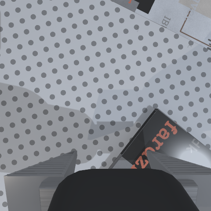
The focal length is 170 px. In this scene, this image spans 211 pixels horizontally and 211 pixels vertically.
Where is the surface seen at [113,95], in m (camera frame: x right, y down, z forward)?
(0.007, -0.010, 0.167)

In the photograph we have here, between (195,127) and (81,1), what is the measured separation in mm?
165

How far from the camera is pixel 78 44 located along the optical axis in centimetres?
16.6

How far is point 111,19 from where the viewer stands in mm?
168

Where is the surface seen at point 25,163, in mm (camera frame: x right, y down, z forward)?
(-76, 55, 163)

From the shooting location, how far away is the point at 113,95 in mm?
167

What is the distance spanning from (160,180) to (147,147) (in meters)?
0.08

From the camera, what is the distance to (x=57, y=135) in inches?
6.48

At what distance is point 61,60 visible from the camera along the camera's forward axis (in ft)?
0.54

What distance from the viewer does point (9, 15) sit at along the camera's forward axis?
16.4 centimetres

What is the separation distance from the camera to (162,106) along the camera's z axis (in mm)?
169

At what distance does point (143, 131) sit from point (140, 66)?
0.205 ft

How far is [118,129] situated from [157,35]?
100mm

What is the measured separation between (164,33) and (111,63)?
0.06 metres

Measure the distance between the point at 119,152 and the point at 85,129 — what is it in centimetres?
4.0

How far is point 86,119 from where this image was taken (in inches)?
6.53

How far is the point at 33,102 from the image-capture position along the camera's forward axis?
164mm

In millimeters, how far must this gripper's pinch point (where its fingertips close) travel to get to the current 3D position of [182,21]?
144

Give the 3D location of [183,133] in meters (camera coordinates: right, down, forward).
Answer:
(0.071, 0.026, 0.159)
